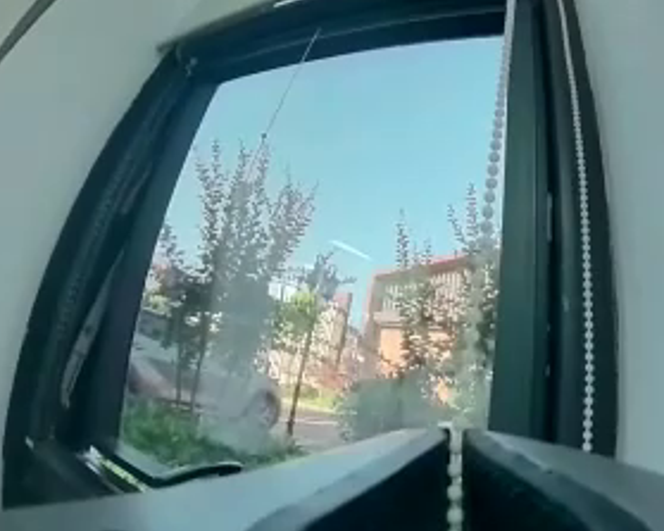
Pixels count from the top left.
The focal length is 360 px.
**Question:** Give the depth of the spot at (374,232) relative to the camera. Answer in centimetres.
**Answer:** I'd estimate 43.8 centimetres.

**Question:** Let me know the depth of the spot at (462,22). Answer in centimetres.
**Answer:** Approximately 42.7 centimetres.

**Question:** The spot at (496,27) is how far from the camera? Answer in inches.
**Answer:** Depth: 16.1 inches.

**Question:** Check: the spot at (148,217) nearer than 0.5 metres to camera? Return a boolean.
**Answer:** False

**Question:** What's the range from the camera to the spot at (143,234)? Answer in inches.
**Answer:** It's 25.9 inches away.

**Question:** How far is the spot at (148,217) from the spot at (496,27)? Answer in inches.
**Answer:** Straight line: 25.6 inches.

